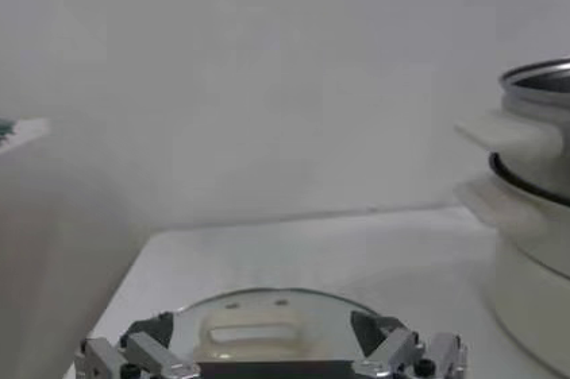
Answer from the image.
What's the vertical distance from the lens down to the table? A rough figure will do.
28 centimeters
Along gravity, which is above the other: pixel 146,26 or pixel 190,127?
Pixel 146,26
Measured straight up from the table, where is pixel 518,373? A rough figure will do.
0 centimeters
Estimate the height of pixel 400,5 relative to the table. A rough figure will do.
29 centimeters
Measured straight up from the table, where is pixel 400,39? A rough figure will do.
25 centimeters
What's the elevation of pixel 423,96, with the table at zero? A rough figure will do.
17 centimeters
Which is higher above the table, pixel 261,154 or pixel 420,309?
Pixel 261,154
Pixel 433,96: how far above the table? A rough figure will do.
16 centimeters
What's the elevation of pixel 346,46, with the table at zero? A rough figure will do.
25 centimeters
